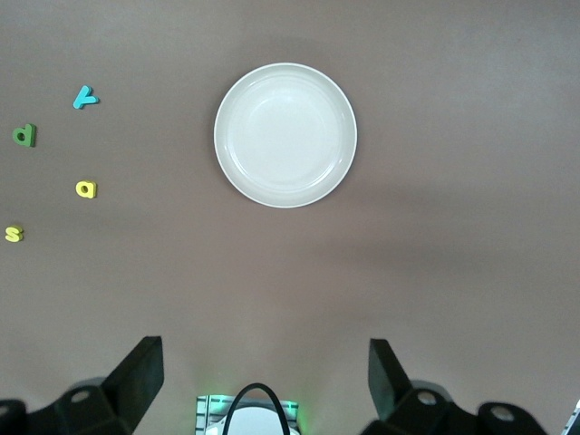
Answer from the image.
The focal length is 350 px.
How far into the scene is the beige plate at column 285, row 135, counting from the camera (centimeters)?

Around 50.4 centimeters.

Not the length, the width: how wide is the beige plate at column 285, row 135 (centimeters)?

About 19.8 centimeters.

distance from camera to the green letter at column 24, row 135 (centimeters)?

The green letter at column 24, row 135 sits about 48.7 centimeters away.

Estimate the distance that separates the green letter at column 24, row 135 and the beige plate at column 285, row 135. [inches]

14.4 inches

